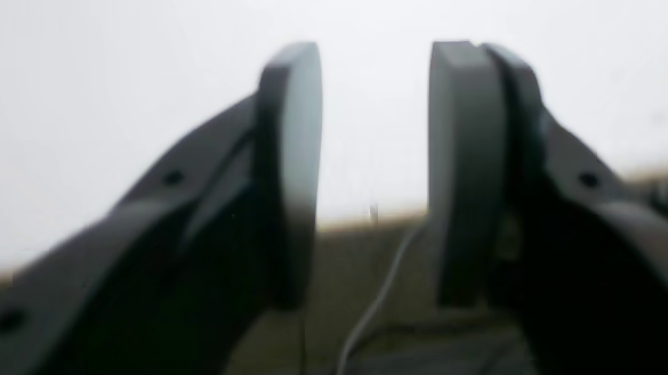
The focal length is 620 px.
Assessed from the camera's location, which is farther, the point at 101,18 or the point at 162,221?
the point at 101,18

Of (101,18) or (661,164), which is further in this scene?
(101,18)

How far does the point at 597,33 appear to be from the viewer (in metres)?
0.18

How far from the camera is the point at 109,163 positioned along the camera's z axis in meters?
0.24

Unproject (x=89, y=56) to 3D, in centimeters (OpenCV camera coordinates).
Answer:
(-9.7, -5.3, 25.4)

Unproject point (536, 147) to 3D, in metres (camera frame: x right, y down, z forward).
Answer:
(0.029, -0.006, 0.087)

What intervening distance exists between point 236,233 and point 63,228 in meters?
0.18

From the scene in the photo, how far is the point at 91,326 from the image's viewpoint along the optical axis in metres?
0.07

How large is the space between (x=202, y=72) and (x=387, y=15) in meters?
0.07

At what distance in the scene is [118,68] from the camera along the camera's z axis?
0.25 metres

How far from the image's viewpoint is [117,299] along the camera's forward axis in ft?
0.23

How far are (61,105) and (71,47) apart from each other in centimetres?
2.5

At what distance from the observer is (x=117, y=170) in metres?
0.24

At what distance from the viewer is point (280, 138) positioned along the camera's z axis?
0.309ft

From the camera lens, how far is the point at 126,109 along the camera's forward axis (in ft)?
0.80

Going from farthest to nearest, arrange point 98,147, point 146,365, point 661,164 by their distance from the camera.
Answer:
point 98,147, point 661,164, point 146,365

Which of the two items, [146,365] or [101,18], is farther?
[101,18]

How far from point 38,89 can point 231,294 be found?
206 mm

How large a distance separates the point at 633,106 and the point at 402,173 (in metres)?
0.07

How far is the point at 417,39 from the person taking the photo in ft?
0.67

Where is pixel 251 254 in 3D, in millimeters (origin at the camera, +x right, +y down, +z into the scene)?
(-12, 10, 96)

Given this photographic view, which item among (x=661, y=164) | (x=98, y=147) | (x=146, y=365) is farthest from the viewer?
(x=98, y=147)

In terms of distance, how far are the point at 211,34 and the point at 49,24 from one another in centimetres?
8.0
